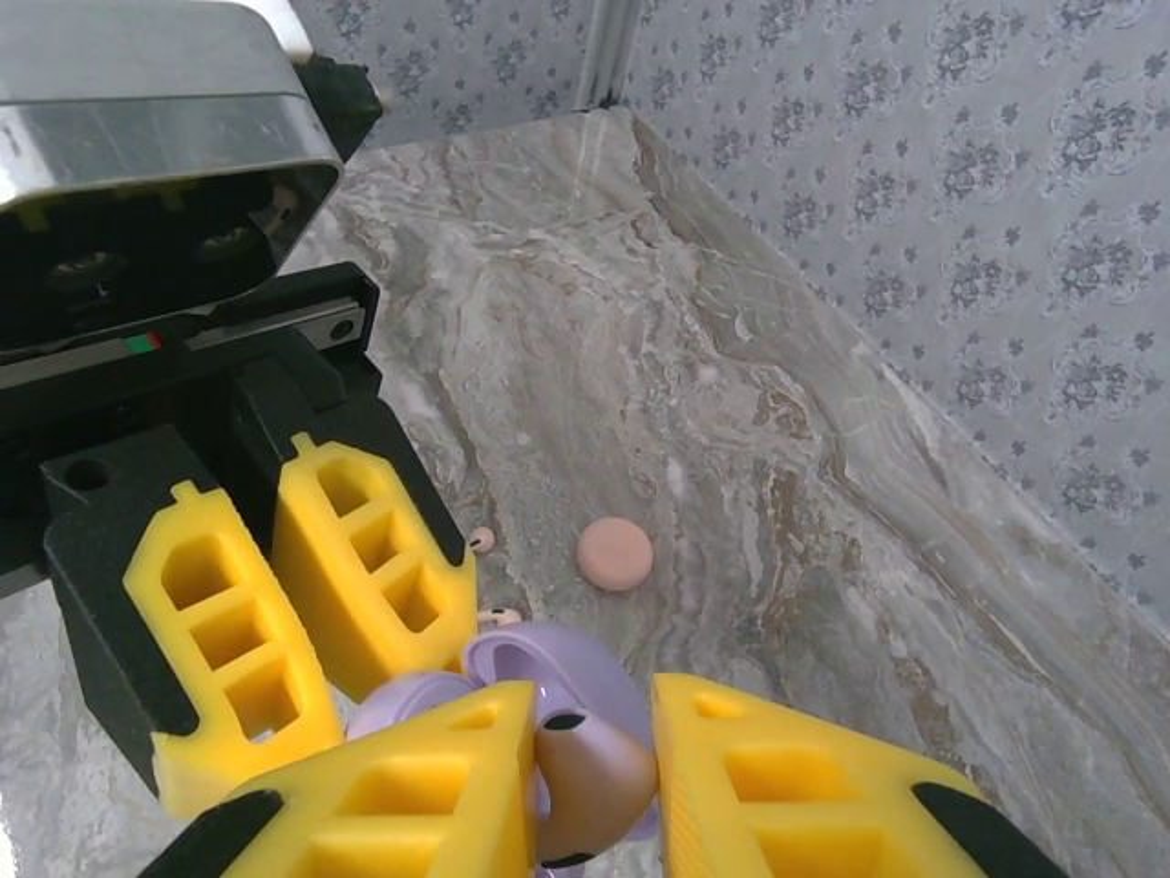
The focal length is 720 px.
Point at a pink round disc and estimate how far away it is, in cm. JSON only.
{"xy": [615, 553], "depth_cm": 45.7}
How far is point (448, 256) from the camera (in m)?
0.61
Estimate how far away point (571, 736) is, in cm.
8.4
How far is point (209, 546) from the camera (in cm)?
11.7
